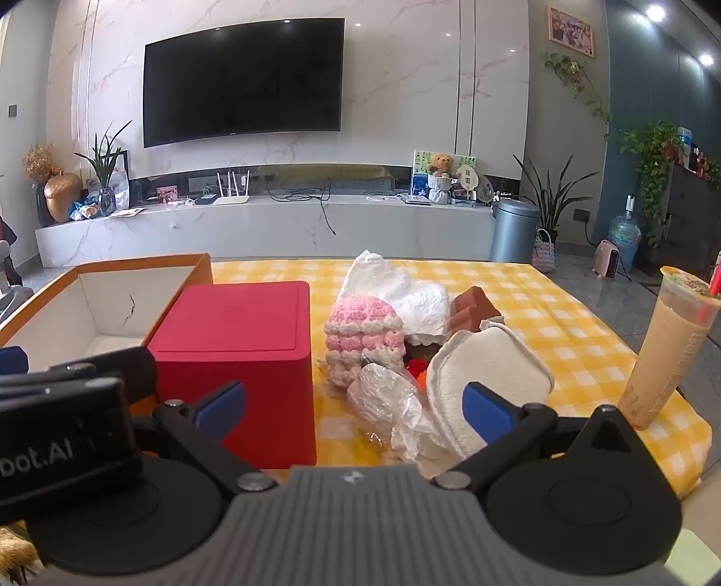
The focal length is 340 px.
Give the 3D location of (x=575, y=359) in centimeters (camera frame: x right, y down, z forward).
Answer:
(28.0, 7.2, 36.2)

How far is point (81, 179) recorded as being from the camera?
1549 millimetres

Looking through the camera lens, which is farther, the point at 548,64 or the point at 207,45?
the point at 548,64

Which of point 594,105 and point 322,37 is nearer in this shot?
point 322,37

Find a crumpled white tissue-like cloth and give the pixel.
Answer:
(405, 293)

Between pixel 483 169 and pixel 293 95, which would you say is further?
pixel 483 169

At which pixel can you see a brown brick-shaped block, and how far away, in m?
(471, 300), 0.349 m

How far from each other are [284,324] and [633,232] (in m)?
2.422

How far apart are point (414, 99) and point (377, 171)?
18.31 inches

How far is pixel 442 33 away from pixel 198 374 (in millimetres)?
2006

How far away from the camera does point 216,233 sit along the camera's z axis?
1.610m

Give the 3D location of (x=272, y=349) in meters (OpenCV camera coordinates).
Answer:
(-0.050, 0.028, 0.197)

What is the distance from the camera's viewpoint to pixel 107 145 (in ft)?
4.852

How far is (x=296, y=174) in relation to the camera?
1.736 m

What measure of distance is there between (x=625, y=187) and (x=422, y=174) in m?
1.565

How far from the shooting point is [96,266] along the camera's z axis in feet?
1.053

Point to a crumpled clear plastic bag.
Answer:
(392, 405)

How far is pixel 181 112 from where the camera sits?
1.419 meters

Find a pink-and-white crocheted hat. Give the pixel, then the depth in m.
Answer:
[362, 338], 0.316 m

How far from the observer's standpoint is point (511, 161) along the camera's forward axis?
1726 mm

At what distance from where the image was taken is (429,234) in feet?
5.508
